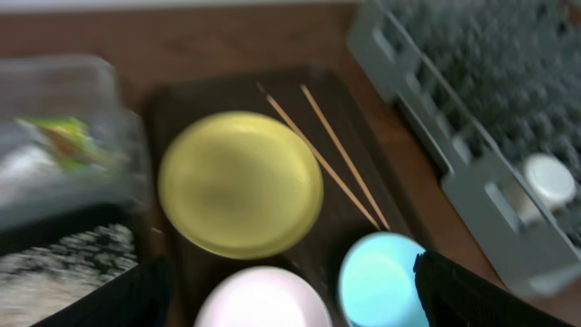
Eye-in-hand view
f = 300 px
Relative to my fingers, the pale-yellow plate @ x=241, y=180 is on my left.
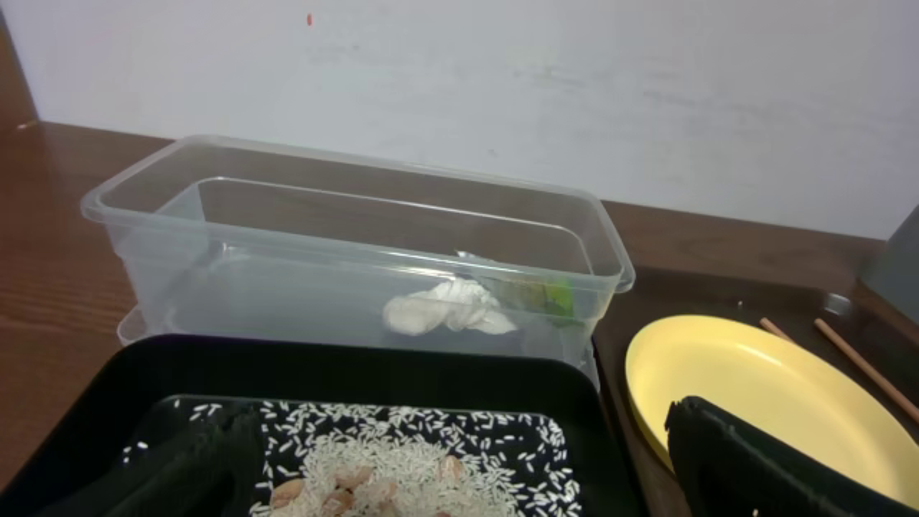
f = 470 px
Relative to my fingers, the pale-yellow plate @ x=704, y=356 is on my right.
